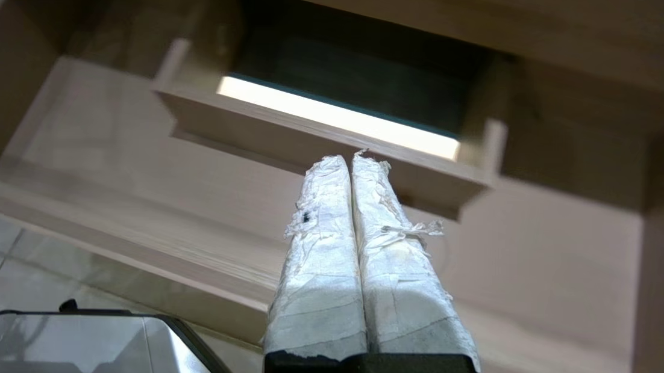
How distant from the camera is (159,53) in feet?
1.959

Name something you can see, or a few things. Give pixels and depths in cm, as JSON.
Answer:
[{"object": "open drawer", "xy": [313, 137], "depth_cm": 45.3}]

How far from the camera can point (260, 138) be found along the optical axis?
50.3 cm

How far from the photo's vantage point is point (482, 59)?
59.4cm

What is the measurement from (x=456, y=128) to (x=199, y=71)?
1.270 feet

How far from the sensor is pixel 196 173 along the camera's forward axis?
0.544 m

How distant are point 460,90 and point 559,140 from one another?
161 millimetres

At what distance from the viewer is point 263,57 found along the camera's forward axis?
2.099 ft

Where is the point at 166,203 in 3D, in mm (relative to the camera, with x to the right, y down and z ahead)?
(-231, 23, 532)

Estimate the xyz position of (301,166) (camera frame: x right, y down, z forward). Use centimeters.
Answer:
(-4.3, -2.8, 55.5)

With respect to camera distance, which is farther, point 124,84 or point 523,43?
point 124,84

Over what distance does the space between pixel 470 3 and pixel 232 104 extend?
0.902 ft

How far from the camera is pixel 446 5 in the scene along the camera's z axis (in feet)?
1.316

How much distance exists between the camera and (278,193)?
540 millimetres

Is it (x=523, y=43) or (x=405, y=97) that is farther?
(x=405, y=97)

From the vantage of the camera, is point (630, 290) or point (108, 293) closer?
point (630, 290)

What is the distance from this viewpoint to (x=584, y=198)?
55.5cm

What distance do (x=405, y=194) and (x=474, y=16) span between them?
0.230 metres
